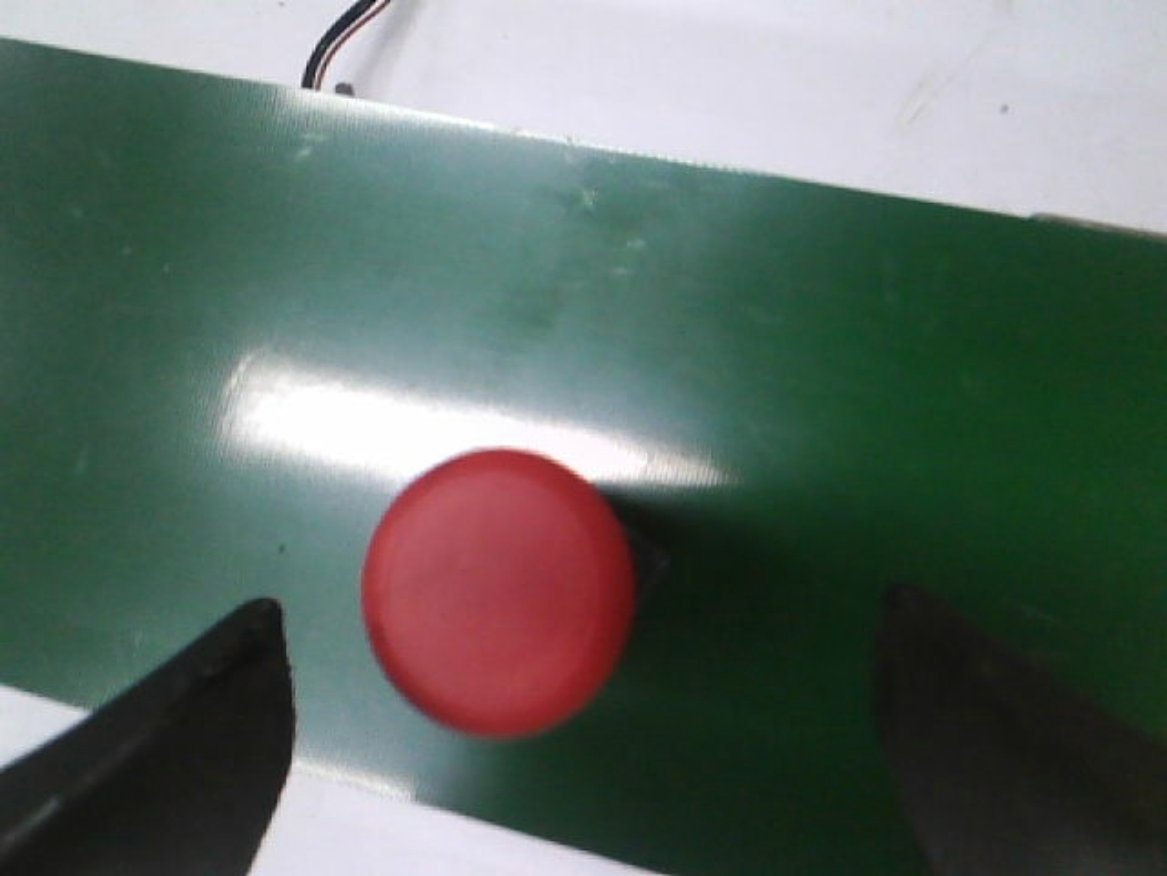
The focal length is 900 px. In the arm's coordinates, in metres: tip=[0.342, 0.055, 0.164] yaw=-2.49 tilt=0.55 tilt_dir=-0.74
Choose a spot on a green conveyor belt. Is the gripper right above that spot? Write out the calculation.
Green conveyor belt: pixel (730, 329)
Spot straight below the gripper: (600, 663)
Error right in the picture: about 0.023 m
Error up in the picture: about 0.064 m
Picture right, in the arm's axes = (cos(yaw), sin(yaw)) = (cos(-2.49), sin(-2.49)) = (-0.795, -0.606)
Picture up, in the arm's axes = (-sin(yaw), cos(yaw)) = (0.606, -0.795)
Move = error right * picture right + error up * picture up = 0.023 * (-0.795, -0.606) + 0.064 * (0.606, -0.795) = (0.020, -0.065) m
Goal = tip + move = (0.342, 0.055) + (0.020, -0.065) = (0.362, -0.010) m
Distance to move = sqrt(0.020^2 + (-0.065)^2) = 0.068 m
Lined up (within 0.02 m)? 0.068 >= 0.02, so no
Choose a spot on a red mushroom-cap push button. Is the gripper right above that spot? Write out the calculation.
Red mushroom-cap push button: pixel (498, 592)
Spot straight below the gripper: (600, 663)
Error right in the picture: about -0.013 m
Error up in the picture: about 0.010 m
Picture right, in the arm's axes = (cos(yaw), sin(yaw)) = (cos(-2.49), sin(-2.49)) = (-0.795, -0.606)
Picture up, in the arm's axes = (-sin(yaw), cos(yaw)) = (0.606, -0.795)
Move = error right * picture right + error up * picture up = -0.013 * (-0.795, -0.606) + 0.010 * (0.606, -0.795) = (0.016, 0.000) m
Goal = tip + move = (0.342, 0.055) + (0.016, 0.000) = (0.358, 0.055) m
Distance to move = sqrt(0.016^2 + 0.000^2) = 0.016 m
Lined up (within 0.02 m)? 0.016 < 0.02, so yes
